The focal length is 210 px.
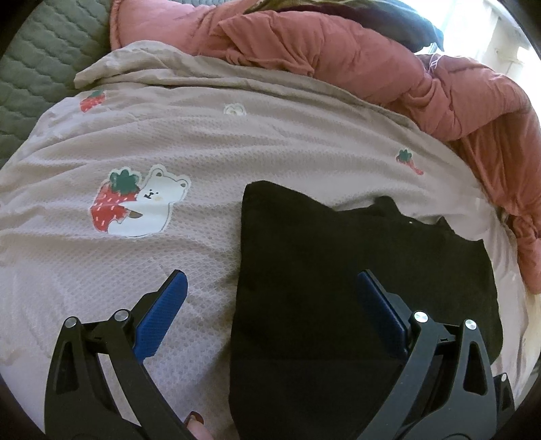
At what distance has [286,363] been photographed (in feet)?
0.34

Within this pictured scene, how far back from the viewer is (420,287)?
0.16 metres

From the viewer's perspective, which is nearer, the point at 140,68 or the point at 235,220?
the point at 235,220

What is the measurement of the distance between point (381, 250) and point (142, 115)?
33.0 centimetres

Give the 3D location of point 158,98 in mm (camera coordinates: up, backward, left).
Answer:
(183, -254, 174)

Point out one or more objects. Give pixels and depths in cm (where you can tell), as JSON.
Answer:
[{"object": "pale bedspread", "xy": [169, 142], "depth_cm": 20.2}, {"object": "grey-green quilted cover", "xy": [44, 61]}, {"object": "black garment", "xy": [355, 271]}, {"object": "pink quilt", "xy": [423, 85], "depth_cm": 30.1}, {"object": "white bear", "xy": [152, 200], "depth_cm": 16.4}]

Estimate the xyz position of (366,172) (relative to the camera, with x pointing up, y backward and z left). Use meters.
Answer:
(0.058, -0.252, -0.127)

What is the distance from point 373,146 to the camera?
0.30 meters

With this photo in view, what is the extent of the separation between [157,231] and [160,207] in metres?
0.02

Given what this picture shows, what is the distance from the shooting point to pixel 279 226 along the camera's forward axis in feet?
0.52

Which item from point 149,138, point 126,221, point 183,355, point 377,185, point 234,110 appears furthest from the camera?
point 234,110

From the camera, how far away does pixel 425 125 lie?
0.34m

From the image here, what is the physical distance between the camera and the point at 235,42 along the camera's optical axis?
0.28 metres

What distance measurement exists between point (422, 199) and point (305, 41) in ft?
1.08

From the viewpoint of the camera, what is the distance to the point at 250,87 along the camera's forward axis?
31.1 cm

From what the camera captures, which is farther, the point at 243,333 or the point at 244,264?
the point at 244,264

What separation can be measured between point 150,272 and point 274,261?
0.304 feet

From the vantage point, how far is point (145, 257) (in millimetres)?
136
